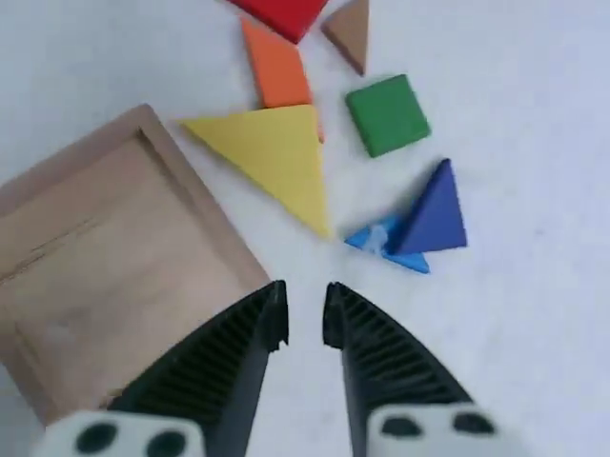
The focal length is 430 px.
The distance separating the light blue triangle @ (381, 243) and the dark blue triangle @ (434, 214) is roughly 1.2 in.
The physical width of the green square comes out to 1.4 in.
